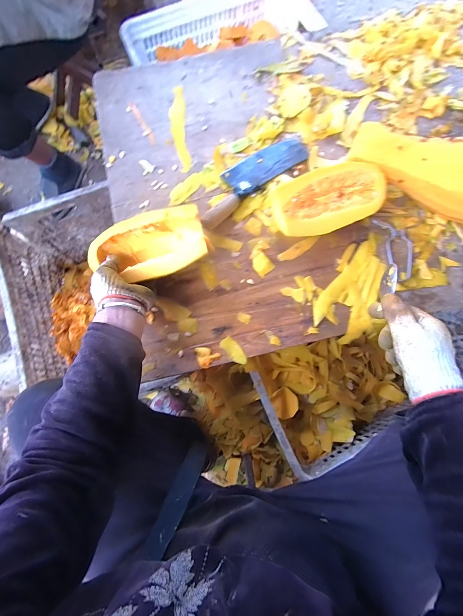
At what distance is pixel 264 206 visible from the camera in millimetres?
521

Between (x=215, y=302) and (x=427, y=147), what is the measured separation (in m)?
0.42

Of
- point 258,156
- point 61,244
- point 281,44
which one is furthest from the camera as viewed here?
point 61,244

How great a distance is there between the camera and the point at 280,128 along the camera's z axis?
565mm

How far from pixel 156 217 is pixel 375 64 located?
23.07 inches

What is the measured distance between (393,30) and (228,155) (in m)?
0.48

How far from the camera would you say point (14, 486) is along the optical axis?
0.856ft

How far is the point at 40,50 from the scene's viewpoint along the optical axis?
27.36 inches

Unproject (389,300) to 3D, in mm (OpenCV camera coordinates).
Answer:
(202, -9, 347)

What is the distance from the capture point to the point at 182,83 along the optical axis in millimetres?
611

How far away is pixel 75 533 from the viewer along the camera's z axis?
0.859ft

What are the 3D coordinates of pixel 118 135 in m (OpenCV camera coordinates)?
(-0.245, -0.374, 0.588)

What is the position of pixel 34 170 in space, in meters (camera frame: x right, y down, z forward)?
(-0.716, -0.499, 0.987)

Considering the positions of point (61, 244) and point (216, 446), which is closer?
point (216, 446)

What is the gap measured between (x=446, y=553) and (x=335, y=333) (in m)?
0.29

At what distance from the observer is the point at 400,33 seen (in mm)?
599

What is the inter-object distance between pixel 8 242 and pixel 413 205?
924 millimetres

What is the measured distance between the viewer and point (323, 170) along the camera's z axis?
461mm

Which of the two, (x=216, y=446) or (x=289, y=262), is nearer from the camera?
(x=289, y=262)

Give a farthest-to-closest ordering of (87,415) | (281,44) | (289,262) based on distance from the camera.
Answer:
(281,44)
(289,262)
(87,415)

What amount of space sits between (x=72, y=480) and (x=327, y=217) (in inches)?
20.12

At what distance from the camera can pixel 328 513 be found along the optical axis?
0.38 m
